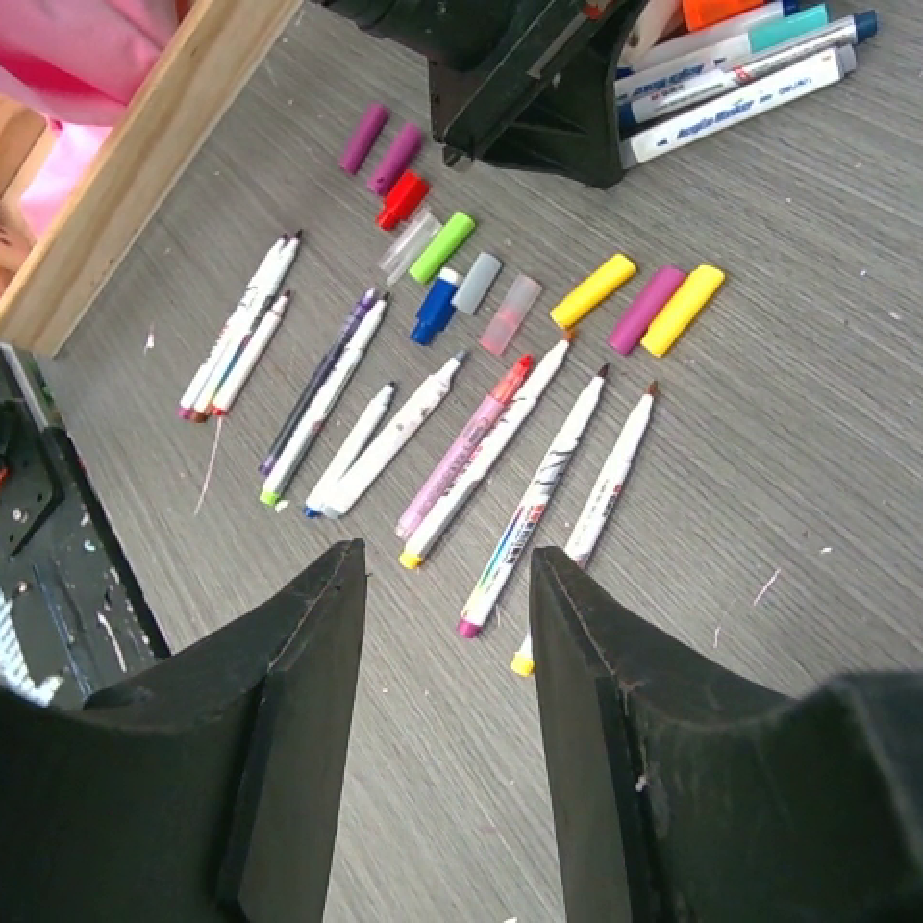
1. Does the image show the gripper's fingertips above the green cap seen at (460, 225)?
no
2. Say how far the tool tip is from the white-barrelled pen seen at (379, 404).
25.2 cm
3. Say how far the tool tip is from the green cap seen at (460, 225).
27.7 cm
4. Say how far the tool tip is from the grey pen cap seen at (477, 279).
25.1 cm
